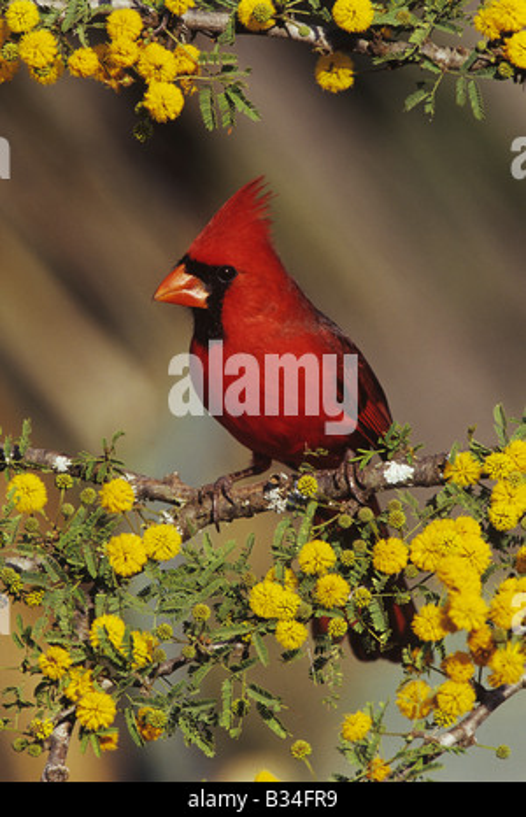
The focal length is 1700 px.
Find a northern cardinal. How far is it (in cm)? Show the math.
Pixel: (270, 328)
Edge pixels: (211, 220), (407, 633)
Span in the image = √((407 − 211)² + (633 − 220)²) = 457 px
Real span ≈ 20.0 cm
Distance from the camera = focal length × real span ÷ span in the image = 1700 × 20.0 ÷ 457 = 74.4 cm
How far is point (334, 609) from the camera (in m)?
0.598
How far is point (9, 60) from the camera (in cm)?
64.9
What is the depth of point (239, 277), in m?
0.737
